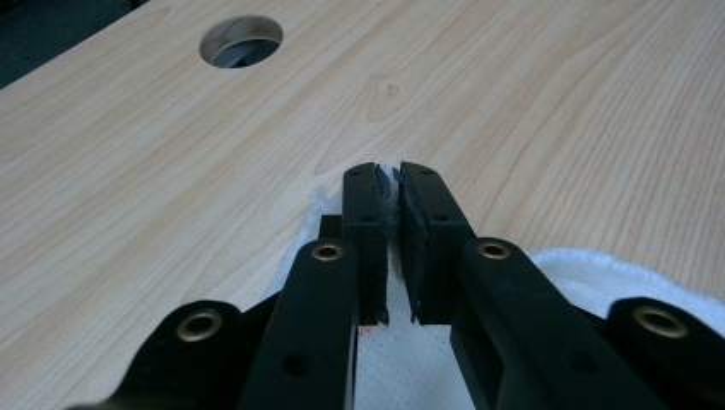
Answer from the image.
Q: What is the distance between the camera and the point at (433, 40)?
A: Around 21.1 cm.
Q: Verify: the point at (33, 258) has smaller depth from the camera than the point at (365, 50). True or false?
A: True.
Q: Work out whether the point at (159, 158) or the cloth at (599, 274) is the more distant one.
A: The point at (159, 158).
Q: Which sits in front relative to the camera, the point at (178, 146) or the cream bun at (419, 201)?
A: No cream bun in view.
